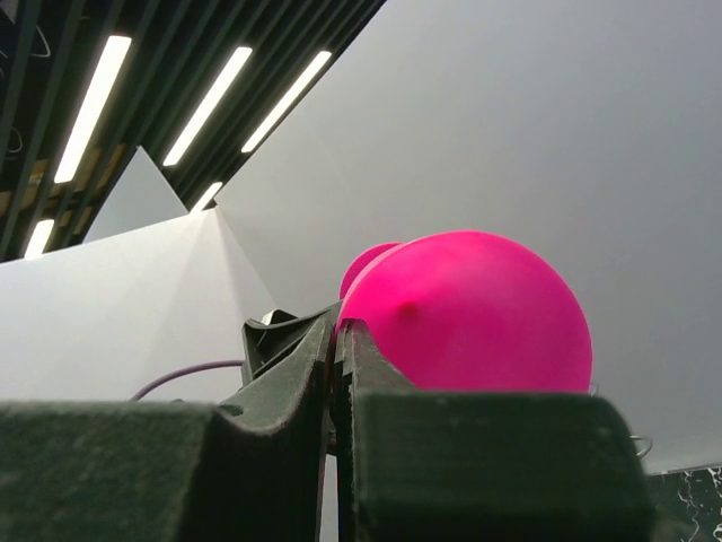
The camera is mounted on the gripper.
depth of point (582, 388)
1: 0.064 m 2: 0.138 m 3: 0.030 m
2
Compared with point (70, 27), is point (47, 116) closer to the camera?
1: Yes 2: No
2
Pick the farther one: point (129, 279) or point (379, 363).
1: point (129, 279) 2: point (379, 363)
1
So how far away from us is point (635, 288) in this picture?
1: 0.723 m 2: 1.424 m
1
